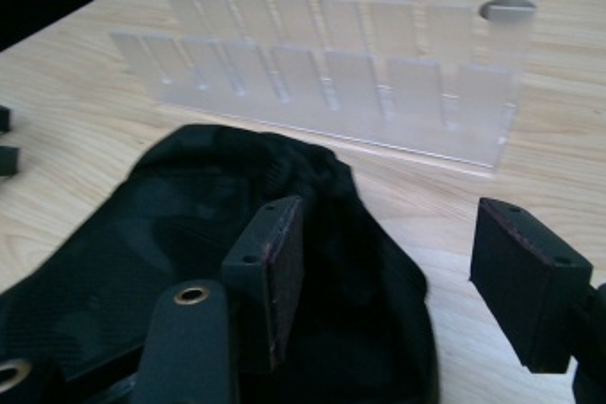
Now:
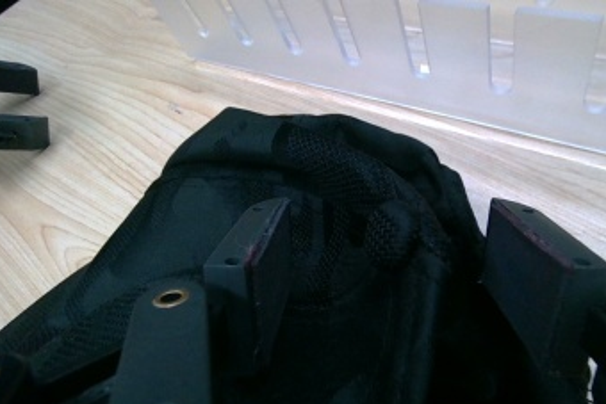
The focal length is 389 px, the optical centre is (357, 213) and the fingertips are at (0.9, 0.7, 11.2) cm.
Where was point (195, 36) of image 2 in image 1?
[160, 83]
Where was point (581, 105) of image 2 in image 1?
[444, 129]
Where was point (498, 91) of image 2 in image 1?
[388, 121]
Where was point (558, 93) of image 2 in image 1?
[427, 120]
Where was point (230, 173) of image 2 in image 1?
[181, 171]
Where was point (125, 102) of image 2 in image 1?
[93, 136]
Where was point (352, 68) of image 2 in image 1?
[285, 106]
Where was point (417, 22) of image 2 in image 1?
[328, 73]
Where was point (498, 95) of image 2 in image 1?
[388, 123]
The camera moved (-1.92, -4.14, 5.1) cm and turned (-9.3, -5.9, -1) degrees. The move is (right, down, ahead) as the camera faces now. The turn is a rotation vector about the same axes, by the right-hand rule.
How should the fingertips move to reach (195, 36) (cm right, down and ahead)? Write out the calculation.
In image 1: (160, 83)
Lens distortion: small
Without the rotation = (160, 83) rotated by (9.3, 5.9, 1) degrees = (199, 13)
Parallax in y = 13 - 36 = -23 px
Pixels from centre = 13 - 213 = -200 px
Depth = (focal length * move down - pixels from centre * move ahead) / parallax = (389 * (-4.14) - (-200) * 5.1) / (-23) = (-1610.46 - (-1020)) / (-23) = -590.46 / (-23) = 25.7 cm
Right of the camera = (x - centre x) * depth / focal length = (195 - 357) * 25.7 / 389 = -10.7 cm
Down from the camera = (y - centre y) * depth / focal length = (36 - 213) * 25.7 / 389 = -11.7 cm
Offset = (right, down, depth) - fingertips = (-10.7, -11.7, 25.7) - (0.9, 0.7, 11.2) = (-11.6, -12.4, 14.5) cm
Between the fingers? no
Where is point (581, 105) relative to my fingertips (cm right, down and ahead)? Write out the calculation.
In image 1: (444, 129)
Lens distortion: small
Without the rotation = (444, 129) rotated by (9.3, 5.9, 1) degrees = (495, 58)
Parallax in x = 495 - 581 = -86 px
Pixels from centre = 495 - 357 = 138 px
Depth = (focal length * move right - pixels from centre * move ahead) / parallax = (389 * (-1.92) - 138 * 5.1) / (-86) = (-746.88 - 703.8) / (-86) = -1450.68 / (-86) = 16.9 cm
Right of the camera = (x - centre x) * depth / focal length = (581 - 357) * 16.9 / 389 = 9.7 cm
Down from the camera = (y - centre y) * depth / focal length = (105 - 213) * 16.9 / 389 = -4.7 cm
Offset = (right, down, depth) - fingertips = (9.7, -4.7, 16.9) - (0.9, 0.7, 11.2) = (8.8, -5.4, 5.7) cm
Between the fingers? no
